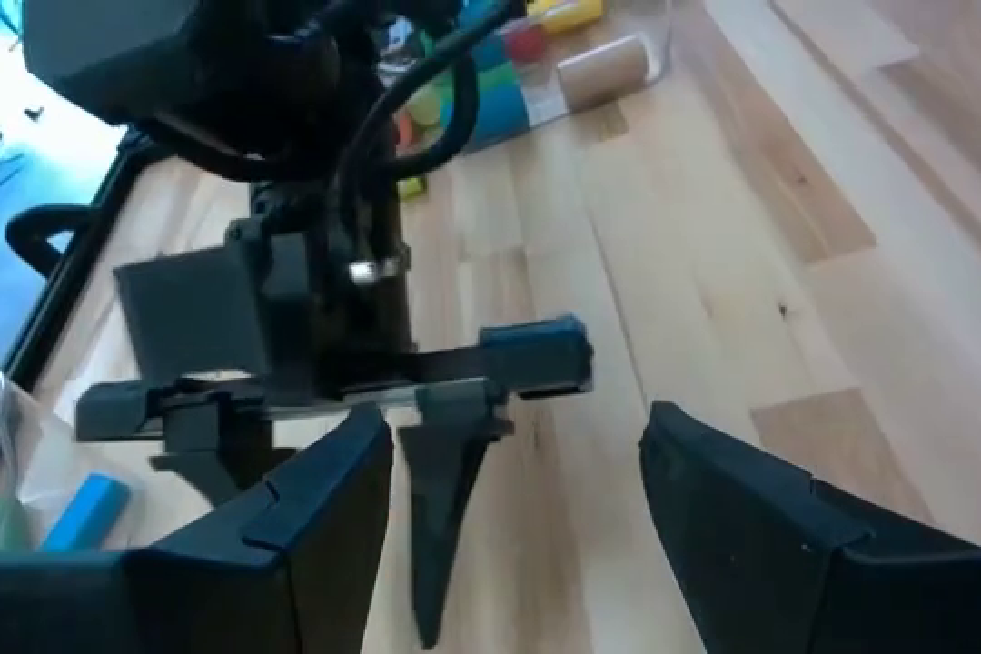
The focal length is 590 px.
### How wide should I open the fingers to get around the tan cylinder (cm)?
3.7

### How do the blue block at (80, 529) and the tan cylinder compare, which is closer to the camera?
blue block

### How long is the tan cylinder, measured along its longest visible side (cm)?
6.3

